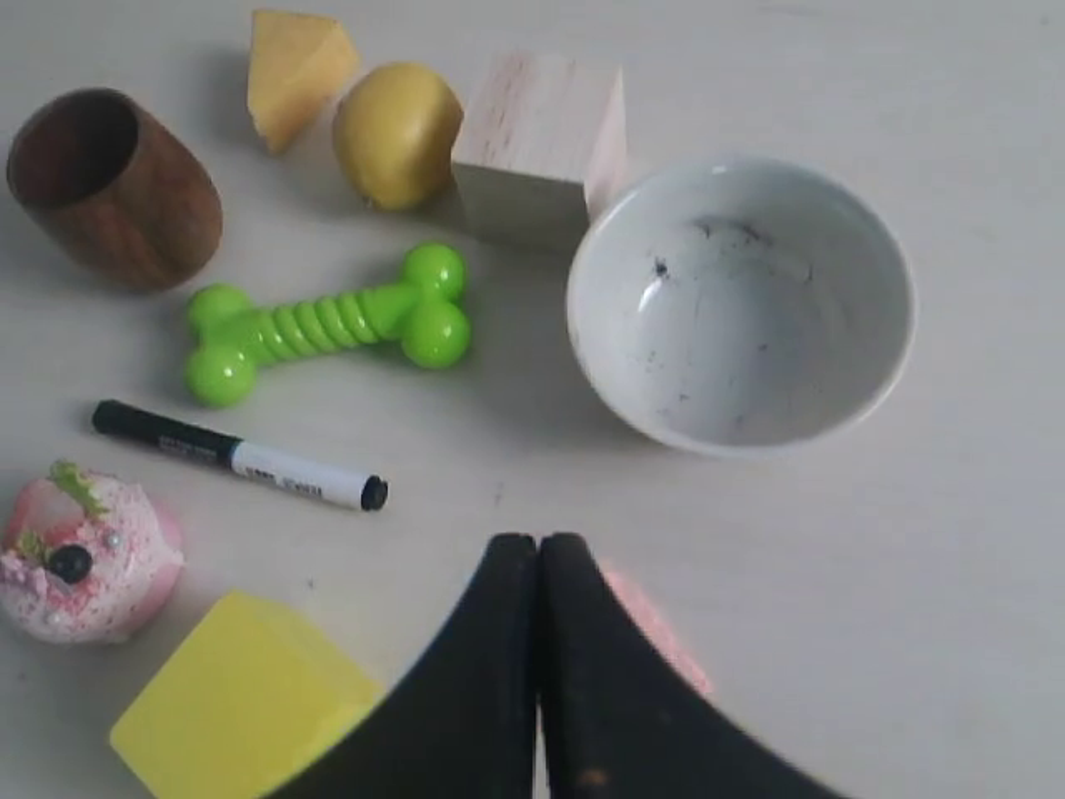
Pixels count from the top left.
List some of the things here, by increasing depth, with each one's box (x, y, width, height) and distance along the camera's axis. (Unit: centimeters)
yellow cheese wedge: [110, 593, 271, 206]; 27.3 cm
pink toy cake: [0, 461, 185, 183]; 32.3 cm
white wooden block: [453, 52, 174, 201]; 34.6 cm
white bowl: [567, 158, 348, 298]; 35.9 cm
green bone toy: [185, 243, 286, 165]; 37.4 cm
yellow ball: [333, 62, 130, 148]; 37.8 cm
brown wooden cup: [7, 88, 216, 203]; 40.5 cm
yellow cheese wedge: [248, 10, 111, 145]; 43.2 cm

